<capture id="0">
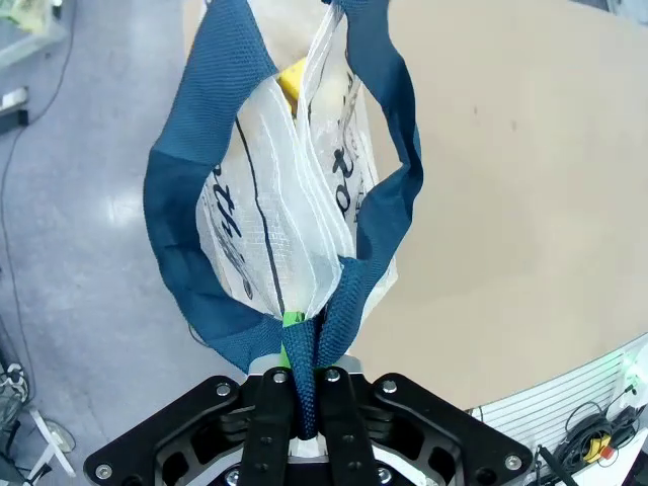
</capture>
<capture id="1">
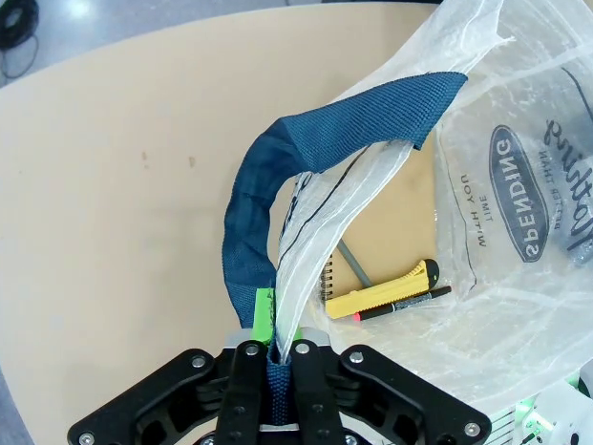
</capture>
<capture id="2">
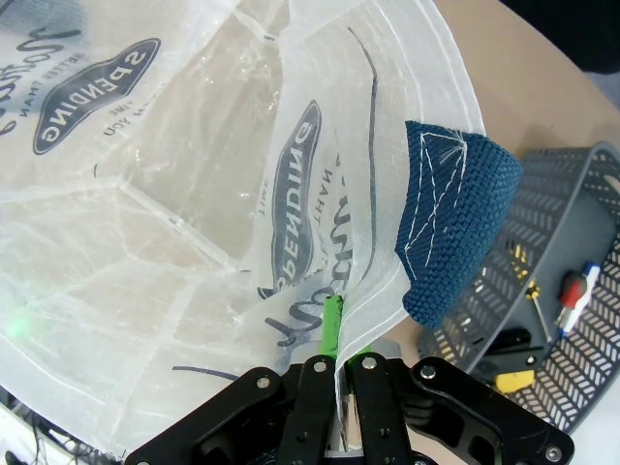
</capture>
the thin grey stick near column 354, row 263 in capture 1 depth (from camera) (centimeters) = 37.7
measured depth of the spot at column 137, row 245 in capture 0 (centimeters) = 122.6
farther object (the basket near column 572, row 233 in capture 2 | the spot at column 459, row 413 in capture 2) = basket near column 572, row 233 in capture 2
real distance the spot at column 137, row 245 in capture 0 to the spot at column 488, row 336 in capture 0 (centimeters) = 119.5
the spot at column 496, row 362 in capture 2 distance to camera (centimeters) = 39.2
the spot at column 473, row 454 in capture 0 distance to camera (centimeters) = 7.7
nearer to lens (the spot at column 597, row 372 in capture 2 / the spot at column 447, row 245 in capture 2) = spot at column 447, row 245 in capture 2
